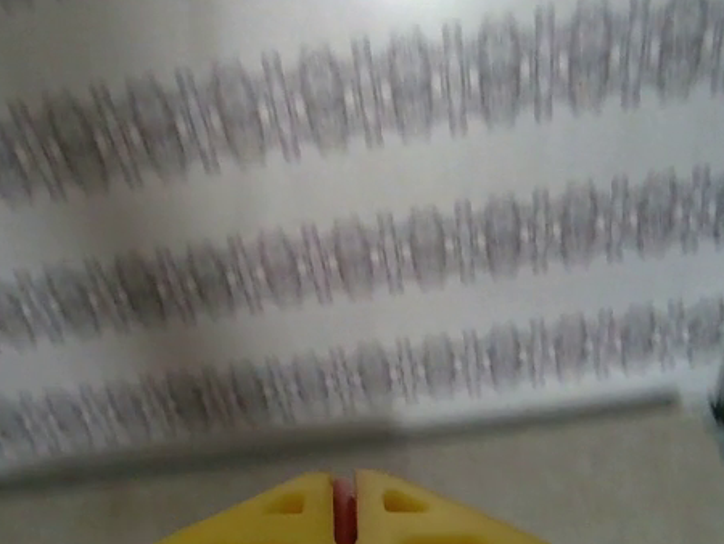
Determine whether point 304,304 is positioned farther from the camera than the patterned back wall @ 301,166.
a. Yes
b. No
a
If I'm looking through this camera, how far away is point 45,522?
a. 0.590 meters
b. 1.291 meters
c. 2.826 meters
a
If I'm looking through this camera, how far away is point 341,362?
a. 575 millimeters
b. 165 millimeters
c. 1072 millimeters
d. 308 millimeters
a
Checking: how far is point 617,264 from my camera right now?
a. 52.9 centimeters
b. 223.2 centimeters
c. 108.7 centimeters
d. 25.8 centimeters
a
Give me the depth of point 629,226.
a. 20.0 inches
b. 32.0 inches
a
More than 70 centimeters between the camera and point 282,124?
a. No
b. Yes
a
